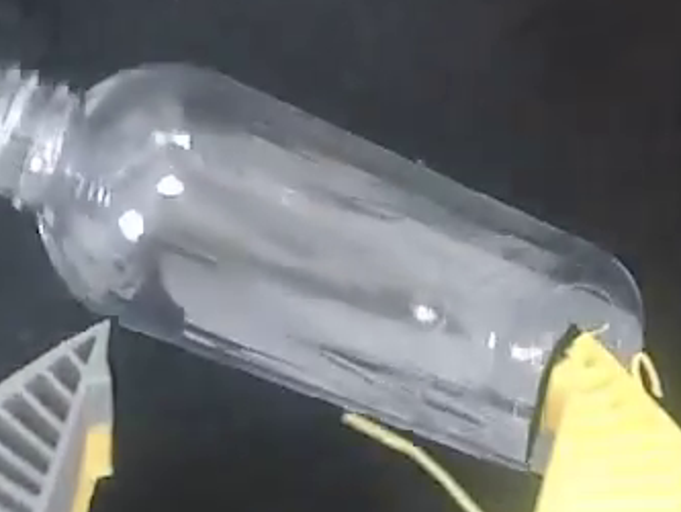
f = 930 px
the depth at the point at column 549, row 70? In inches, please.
6.9 in
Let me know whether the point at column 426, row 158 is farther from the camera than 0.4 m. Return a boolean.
false
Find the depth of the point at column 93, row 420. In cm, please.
11.3 cm
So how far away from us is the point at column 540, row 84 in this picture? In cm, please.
17.6 cm
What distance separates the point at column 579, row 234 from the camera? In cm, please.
19.1 cm
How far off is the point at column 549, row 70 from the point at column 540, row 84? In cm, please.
0.3 cm
